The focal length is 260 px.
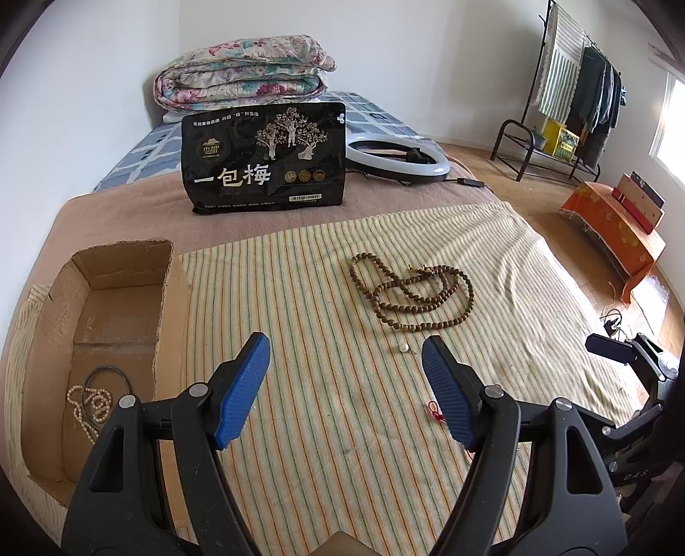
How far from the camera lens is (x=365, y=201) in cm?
40.7

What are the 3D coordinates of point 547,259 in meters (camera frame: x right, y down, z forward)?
(0.351, -0.017, 0.354)

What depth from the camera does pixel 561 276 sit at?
331mm

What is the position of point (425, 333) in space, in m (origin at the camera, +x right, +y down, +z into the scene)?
(0.080, 0.063, 0.246)

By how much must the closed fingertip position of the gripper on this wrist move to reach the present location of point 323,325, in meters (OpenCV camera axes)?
(-0.019, 0.018, 0.113)

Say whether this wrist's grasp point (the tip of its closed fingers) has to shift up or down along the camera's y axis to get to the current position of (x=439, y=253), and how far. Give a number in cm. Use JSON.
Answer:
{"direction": "up", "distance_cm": 5.5}

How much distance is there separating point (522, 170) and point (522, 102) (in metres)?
0.78

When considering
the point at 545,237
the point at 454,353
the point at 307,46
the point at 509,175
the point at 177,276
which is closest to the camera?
the point at 177,276

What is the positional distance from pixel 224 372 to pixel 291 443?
0.13 metres

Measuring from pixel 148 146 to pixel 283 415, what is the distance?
2.975 ft

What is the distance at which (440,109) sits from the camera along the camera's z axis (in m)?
1.53

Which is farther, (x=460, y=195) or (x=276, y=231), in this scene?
(x=460, y=195)

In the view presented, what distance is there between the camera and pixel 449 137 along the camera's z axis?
1714 millimetres

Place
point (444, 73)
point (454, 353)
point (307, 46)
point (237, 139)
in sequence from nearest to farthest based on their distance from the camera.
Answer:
point (454, 353) < point (237, 139) < point (307, 46) < point (444, 73)

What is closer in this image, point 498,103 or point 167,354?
point 167,354

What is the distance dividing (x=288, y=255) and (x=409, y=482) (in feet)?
0.86

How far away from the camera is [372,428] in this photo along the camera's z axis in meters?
0.18

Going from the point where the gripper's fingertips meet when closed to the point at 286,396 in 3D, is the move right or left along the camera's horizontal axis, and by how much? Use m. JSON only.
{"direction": "left", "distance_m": 0.046}

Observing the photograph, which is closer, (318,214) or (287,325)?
(287,325)

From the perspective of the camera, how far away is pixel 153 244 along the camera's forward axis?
8.35 inches

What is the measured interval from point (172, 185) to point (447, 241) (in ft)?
1.58

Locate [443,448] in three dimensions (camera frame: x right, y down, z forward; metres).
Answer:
(0.083, 0.147, 0.170)

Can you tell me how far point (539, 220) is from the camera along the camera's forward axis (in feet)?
3.70

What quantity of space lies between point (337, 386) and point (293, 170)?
10.92 inches

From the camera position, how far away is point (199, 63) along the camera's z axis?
0.65m

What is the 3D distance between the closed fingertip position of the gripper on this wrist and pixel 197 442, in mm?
90

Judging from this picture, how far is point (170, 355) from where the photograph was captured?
0.554ft
